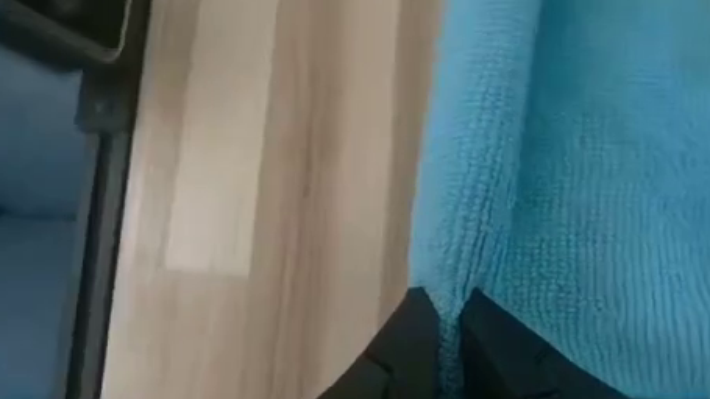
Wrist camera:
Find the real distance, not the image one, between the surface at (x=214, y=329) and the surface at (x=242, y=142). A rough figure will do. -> About 59mm.
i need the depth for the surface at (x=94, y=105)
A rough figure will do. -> About 188mm.
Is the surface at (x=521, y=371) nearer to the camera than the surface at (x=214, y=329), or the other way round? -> The surface at (x=521, y=371).
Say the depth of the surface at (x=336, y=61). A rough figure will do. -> About 157mm.
